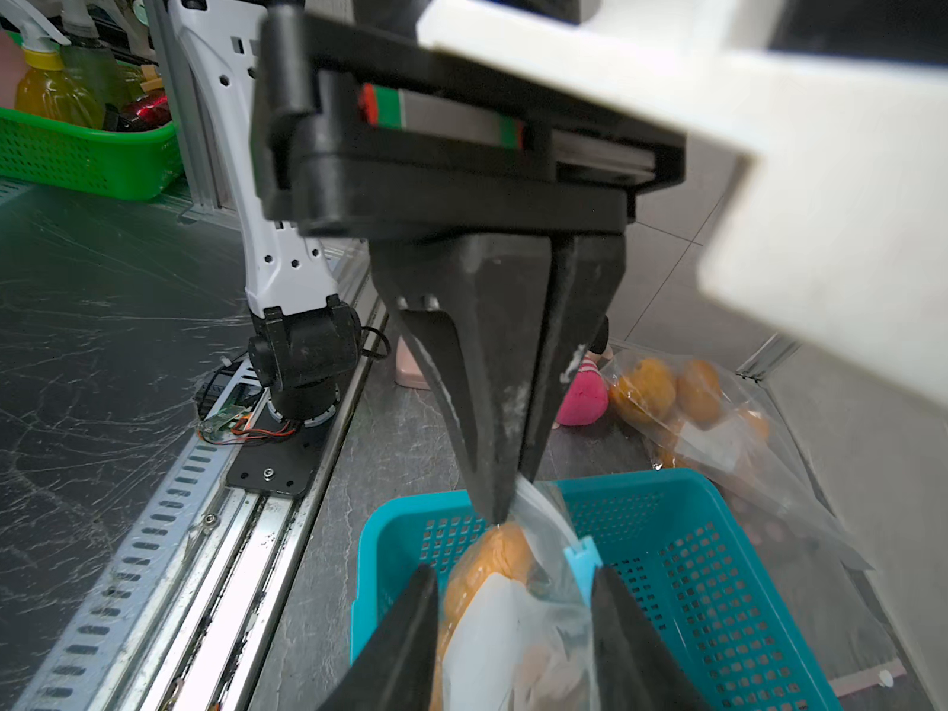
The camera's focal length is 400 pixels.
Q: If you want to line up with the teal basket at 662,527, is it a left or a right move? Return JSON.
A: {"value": "right"}
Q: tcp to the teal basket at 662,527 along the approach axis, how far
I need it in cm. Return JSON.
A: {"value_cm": 25.3}
